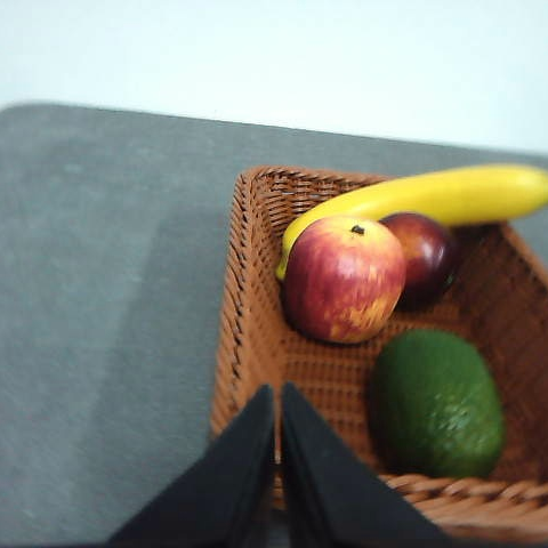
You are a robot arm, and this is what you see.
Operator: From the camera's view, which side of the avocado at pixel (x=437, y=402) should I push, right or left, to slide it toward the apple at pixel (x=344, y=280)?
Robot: right
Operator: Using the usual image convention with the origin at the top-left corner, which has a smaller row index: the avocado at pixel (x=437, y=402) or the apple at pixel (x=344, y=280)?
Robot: the apple
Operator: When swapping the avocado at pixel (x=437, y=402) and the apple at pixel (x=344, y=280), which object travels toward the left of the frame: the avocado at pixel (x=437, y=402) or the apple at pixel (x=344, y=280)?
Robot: the avocado
